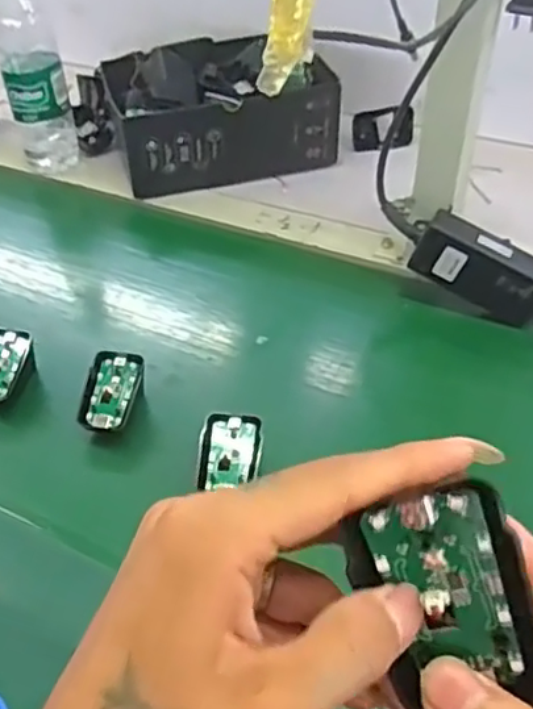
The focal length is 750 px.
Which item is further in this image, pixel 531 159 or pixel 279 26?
pixel 531 159

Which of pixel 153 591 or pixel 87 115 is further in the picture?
pixel 87 115

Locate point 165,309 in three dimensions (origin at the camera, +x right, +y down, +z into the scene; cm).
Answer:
(-9.7, -4.1, 71.7)

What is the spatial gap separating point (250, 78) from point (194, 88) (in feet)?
0.220

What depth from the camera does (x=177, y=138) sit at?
2.724 feet

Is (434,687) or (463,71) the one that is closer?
(434,687)

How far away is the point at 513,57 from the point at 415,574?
32.77 inches

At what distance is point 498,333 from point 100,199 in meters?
0.467

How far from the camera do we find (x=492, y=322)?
71.0 cm

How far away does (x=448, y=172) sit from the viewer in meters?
0.679

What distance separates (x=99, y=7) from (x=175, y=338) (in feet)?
2.084

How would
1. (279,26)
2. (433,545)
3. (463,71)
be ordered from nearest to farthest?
(433,545)
(279,26)
(463,71)

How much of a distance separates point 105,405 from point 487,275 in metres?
0.339

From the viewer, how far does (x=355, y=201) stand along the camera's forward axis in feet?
2.743

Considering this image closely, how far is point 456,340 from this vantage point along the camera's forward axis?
2.349 ft

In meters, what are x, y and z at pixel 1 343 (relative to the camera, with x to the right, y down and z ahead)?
(-0.229, -0.009, 0.636)

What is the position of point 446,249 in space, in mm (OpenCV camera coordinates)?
(151, -86, 665)

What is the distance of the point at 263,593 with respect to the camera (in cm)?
22.2

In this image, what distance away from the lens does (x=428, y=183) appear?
27.20 inches

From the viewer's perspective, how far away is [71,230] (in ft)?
3.053

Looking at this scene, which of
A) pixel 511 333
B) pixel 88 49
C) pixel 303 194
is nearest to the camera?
pixel 511 333

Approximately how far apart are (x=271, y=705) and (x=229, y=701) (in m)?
0.010

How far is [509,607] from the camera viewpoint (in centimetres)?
20.2
